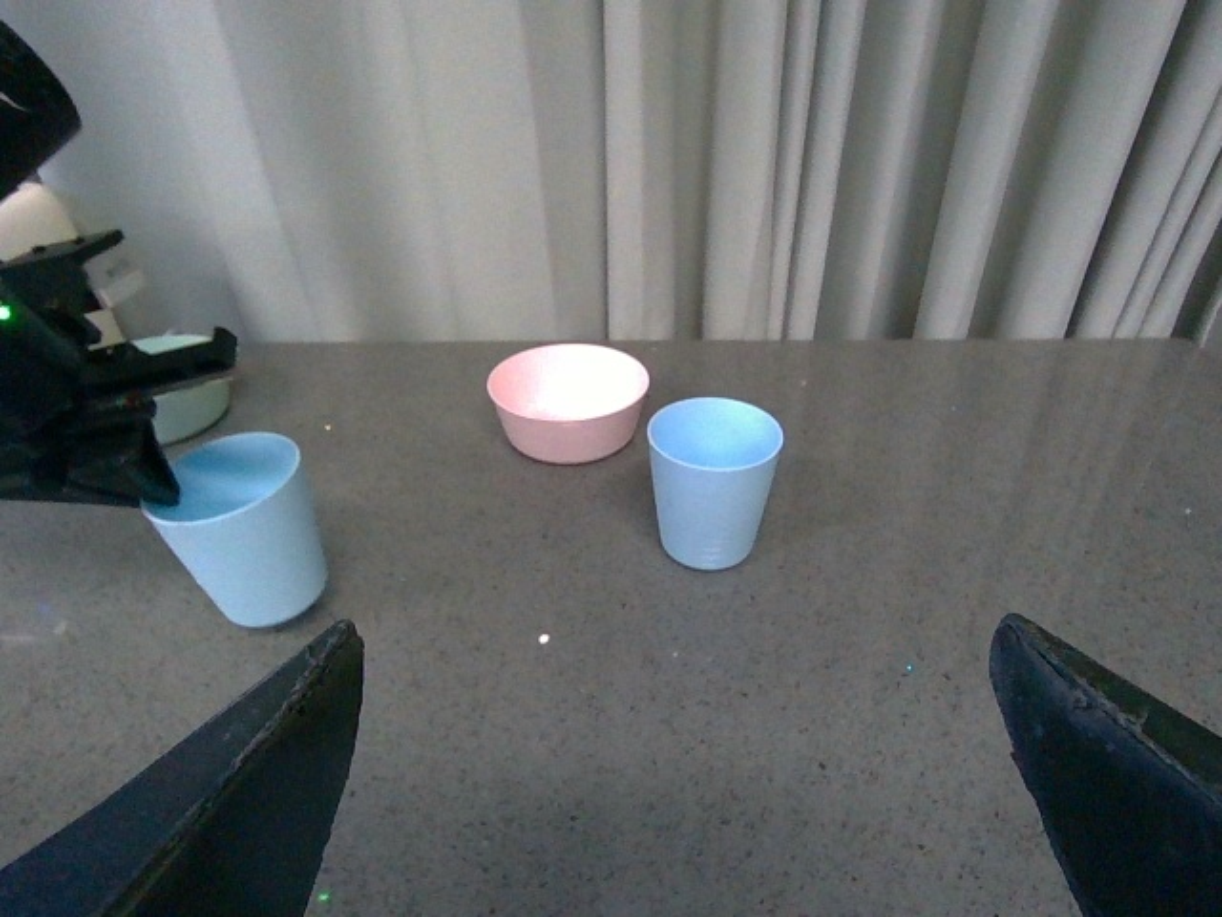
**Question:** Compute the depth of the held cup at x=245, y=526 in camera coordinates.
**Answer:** Approximately 35.7 cm

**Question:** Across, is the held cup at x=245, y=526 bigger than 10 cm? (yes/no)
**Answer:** No

